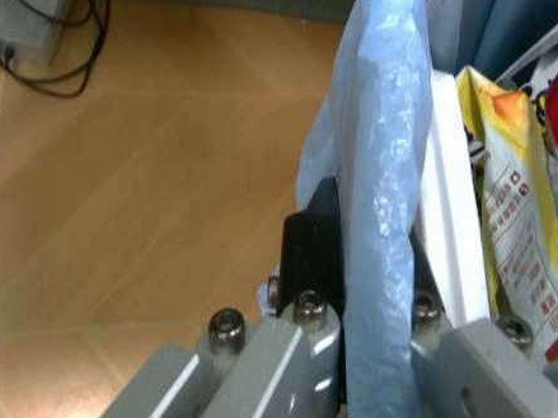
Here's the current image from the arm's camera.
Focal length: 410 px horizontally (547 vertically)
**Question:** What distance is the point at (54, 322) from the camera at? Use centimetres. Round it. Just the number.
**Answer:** 76

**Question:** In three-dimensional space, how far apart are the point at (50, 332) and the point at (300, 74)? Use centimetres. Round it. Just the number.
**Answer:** 66

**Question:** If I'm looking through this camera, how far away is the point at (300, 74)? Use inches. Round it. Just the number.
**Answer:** 39

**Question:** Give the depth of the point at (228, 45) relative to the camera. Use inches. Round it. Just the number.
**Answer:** 39

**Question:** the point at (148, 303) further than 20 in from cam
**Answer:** Yes

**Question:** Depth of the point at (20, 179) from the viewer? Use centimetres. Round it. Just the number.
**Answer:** 82

